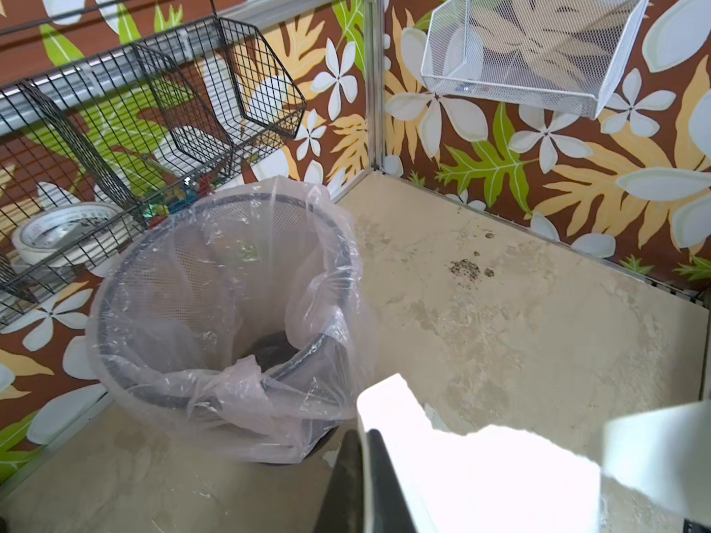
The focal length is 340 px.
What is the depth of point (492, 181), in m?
0.770
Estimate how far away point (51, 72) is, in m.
0.334
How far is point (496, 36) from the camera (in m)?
0.593
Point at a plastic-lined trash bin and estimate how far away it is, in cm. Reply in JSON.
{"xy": [232, 333], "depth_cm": 47.6}
